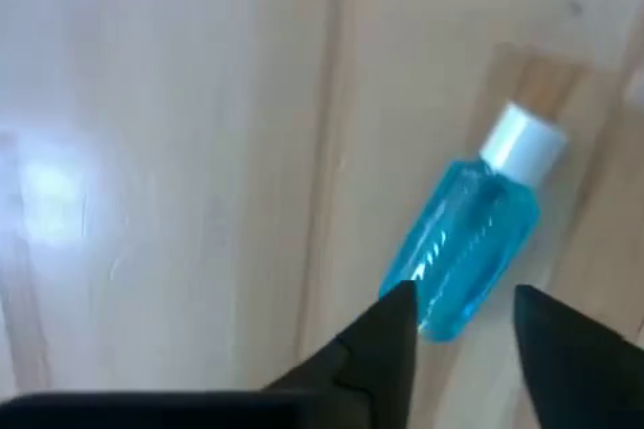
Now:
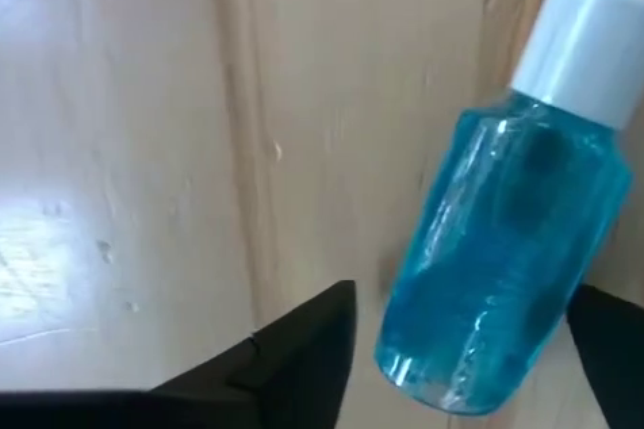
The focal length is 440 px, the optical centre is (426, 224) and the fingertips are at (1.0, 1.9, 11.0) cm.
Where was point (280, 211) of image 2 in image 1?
[337, 199]
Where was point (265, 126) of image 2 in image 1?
[339, 149]
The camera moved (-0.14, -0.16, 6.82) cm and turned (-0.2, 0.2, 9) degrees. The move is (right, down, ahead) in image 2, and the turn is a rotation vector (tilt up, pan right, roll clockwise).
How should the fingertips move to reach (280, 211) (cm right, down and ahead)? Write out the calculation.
Match in image 1: (337, 199)
Lens distortion: small
Without the rotation = (337, 199) rotated by (0.2, -0.2, -9) degrees = (332, 212)
Shift in x = 332 − 280 = 52 px
Pixels from centre = 332 − 426 = -94 px
Depth = (focal length × move right − pixels from centre × move ahead) / shift = (440 × (-0.14) − (-94) × 6.82) / 52 = (-61.6 − (-641.08)) / 52 = 579.48 / 52 = 11.1 cm
Right of the camera = (x − centre x) × depth / focal length = (280 − 426) × 11.1 / 440 = -3.7 cm
Down from the camera = (y − centre y) × depth / focal length = (211 − 224) × 11.1 / 440 = -0.3 cm
From the fingertips = (right, down, depth) − fingertips = (-3.7, -0.3, 11.1) − (1.0, 1.9, 11.0) = (-4.7, -2.2, 0.1) cm
Would the fingertips close on that exact spot? no
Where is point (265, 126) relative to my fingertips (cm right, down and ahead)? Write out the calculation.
Match in image 1: (339, 149)
Lens distortion: small
Without the rotation = (339, 149) rotated by (0.2, -0.2, -9) degrees = (327, 162)
Shift in x = 327 − 265 = 62 px
Pixels from centre = 327 − 426 = -99 px
Depth = (focal length × move right − pixels from centre × move ahead) / shift = (440 × (-0.14) − (-99) × 6.82) / 62 = (-61.6 − (-675.18)) / 62 = 613.58 / 62 = 9.9 cm
Right of the camera = (x − centre x) × depth / focal length = (265 − 426) × 9.9 / 440 = -3.6 cm
Down from the camera = (y − centre y) × depth / focal length = (126 − 224) × 9.9 / 440 = -2.2 cm
From the fingertips = (right, down, depth) − fingertips = (-3.6, -2.2, 9.9) − (1.0, 1.9, 11.0) = (-4.6, -4.1, -1.1) cm
Would the fingertips close on that exact spot? no
